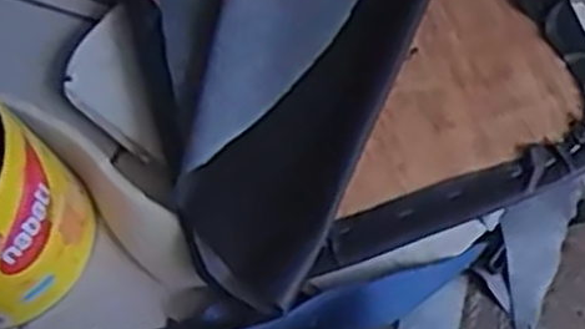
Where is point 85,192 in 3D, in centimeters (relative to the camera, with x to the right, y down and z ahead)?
(-15.3, 2.1, 73.2)

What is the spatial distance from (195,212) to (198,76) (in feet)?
0.405

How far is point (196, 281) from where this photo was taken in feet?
2.355

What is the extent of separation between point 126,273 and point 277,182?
5.37 inches

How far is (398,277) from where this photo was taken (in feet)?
2.233

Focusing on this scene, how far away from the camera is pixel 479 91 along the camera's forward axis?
702mm

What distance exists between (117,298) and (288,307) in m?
0.139

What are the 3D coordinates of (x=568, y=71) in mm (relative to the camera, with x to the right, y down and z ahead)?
(213, -72, 697)

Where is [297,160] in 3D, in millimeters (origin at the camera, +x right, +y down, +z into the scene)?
(5, -3, 704)

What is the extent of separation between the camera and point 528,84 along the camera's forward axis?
0.698 m

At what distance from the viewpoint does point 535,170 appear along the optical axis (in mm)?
673

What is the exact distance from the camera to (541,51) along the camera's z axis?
705 mm

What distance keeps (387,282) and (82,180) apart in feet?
0.794

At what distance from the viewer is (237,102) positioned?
0.725m

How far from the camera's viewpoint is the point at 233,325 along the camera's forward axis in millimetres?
689

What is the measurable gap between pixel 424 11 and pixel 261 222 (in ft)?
0.721

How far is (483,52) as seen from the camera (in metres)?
0.716

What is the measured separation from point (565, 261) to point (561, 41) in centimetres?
17.3
